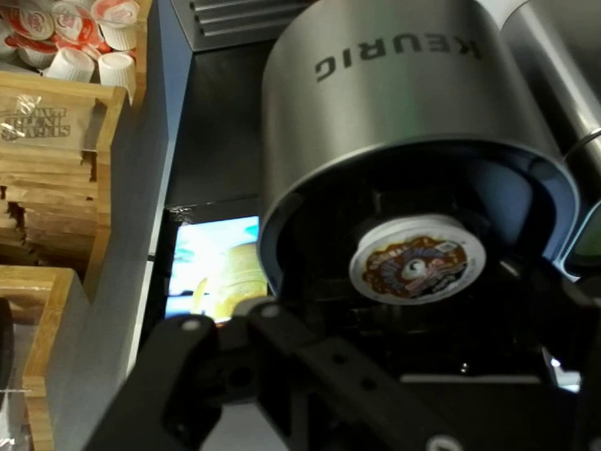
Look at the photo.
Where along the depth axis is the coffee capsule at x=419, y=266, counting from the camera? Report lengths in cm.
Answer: The camera is 16.8 centimeters from the coffee capsule at x=419, y=266.
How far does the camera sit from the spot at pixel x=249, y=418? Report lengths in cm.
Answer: Somewhere near 21.9 centimeters.
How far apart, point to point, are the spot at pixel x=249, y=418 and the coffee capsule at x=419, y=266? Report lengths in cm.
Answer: Roughly 11.4 centimeters in a straight line.
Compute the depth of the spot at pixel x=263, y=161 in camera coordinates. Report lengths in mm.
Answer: Roughly 174 millimeters from the viewpoint.
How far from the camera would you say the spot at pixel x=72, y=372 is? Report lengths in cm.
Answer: The depth is 22.9 centimeters.
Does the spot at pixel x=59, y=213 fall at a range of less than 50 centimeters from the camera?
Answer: yes
